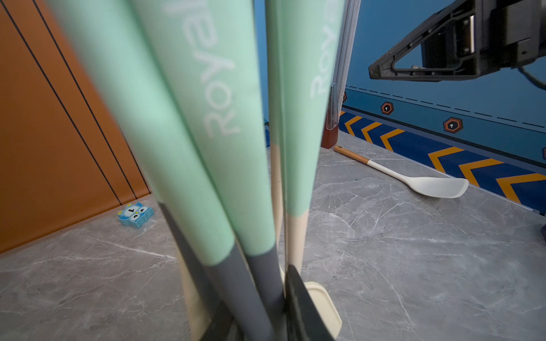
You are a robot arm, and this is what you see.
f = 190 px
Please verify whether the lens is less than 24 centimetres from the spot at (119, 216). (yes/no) No.
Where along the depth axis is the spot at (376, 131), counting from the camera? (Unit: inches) 30.4
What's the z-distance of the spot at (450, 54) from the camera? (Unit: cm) 18.0
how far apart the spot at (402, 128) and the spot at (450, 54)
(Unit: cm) 59.5
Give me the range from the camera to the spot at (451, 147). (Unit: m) 0.582
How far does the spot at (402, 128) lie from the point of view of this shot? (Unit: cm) 68.4
